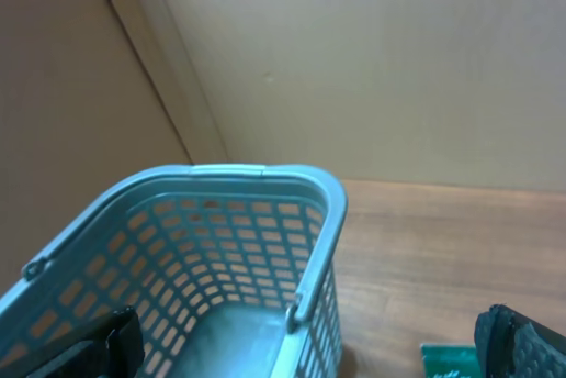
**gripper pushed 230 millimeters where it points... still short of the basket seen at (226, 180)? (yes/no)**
yes

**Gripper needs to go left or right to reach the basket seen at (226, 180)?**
left

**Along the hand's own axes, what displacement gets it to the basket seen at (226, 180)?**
left by 98 millimeters, then down by 83 millimeters, then forward by 290 millimeters

